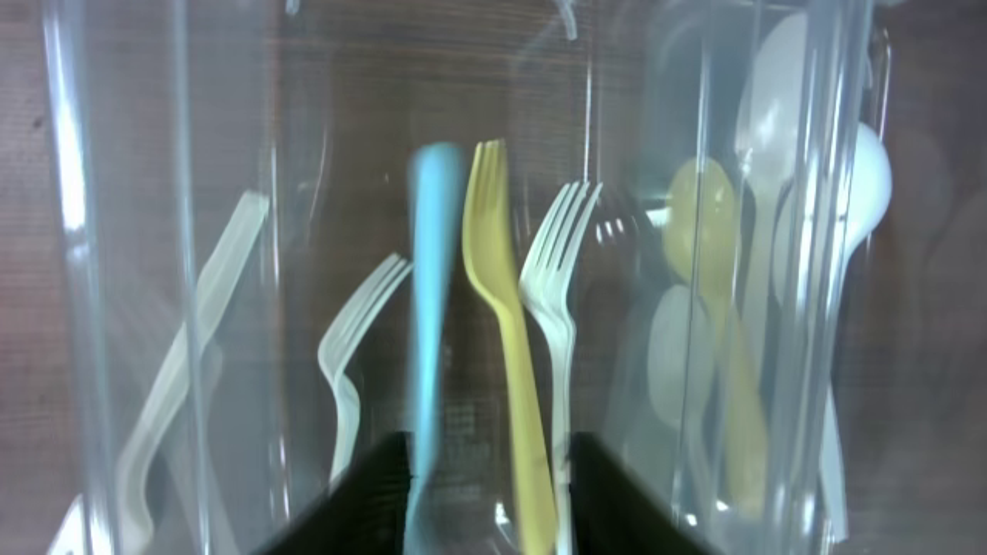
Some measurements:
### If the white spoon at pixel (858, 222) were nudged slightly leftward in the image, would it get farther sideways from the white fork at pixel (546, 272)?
no

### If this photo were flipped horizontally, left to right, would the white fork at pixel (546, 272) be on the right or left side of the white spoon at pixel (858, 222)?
right

